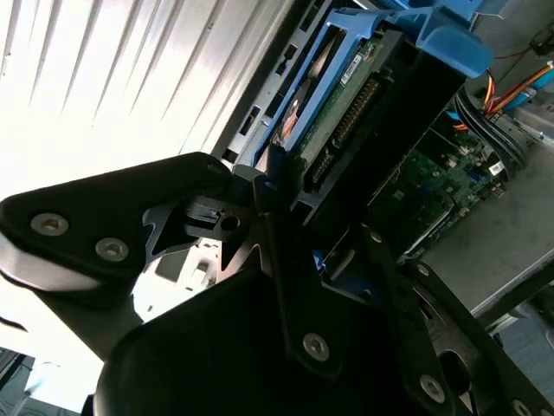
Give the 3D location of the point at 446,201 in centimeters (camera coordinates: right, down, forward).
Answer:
(20.9, -0.5, 41.9)

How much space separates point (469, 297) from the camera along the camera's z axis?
1.339 feet

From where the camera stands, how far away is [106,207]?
0.08 metres

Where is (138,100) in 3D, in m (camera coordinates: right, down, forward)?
(-0.179, -0.137, 0.441)

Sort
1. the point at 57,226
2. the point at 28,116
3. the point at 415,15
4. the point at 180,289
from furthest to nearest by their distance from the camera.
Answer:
the point at 180,289 > the point at 28,116 > the point at 415,15 > the point at 57,226

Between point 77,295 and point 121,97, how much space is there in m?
0.43

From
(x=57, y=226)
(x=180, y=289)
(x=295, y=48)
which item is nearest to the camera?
(x=57, y=226)

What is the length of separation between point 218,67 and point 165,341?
0.41 m

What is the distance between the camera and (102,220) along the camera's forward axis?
77 millimetres

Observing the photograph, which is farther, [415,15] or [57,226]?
[415,15]

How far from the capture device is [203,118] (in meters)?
0.45

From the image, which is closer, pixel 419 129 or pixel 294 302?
pixel 294 302

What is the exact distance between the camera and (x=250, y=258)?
0.10 meters

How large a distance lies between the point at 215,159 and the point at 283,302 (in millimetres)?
60

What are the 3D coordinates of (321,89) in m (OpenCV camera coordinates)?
(0.019, -0.049, 0.143)

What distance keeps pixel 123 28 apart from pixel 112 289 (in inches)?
16.69

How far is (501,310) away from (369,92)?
0.37 m

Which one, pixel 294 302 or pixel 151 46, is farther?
pixel 151 46

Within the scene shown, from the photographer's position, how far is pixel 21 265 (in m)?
0.07

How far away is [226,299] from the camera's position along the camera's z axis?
0.07 meters

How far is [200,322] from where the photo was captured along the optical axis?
0.222ft

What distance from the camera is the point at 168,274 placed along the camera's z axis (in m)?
0.41
